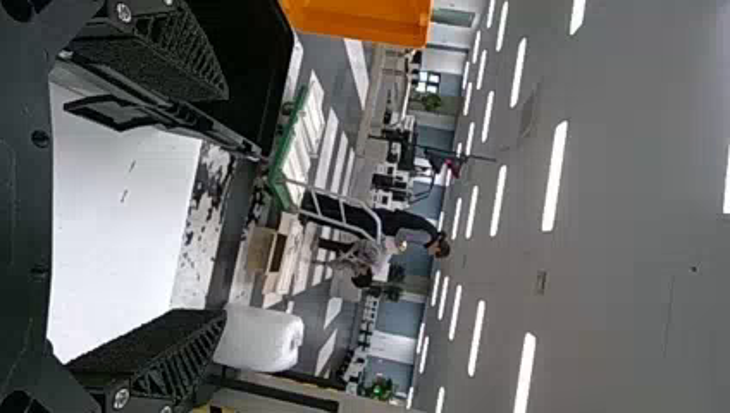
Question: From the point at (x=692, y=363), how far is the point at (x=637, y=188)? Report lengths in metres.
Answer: About 1.277 metres.

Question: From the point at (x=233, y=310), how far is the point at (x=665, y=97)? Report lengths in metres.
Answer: About 3.366 metres.

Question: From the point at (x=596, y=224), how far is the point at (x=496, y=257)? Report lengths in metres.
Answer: About 3.049 metres.

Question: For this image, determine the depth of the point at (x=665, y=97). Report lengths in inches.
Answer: About 103.8 inches.

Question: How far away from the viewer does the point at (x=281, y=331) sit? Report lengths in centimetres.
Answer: About 241.2 centimetres.

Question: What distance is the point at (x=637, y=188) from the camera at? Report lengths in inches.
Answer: About 108.0 inches.

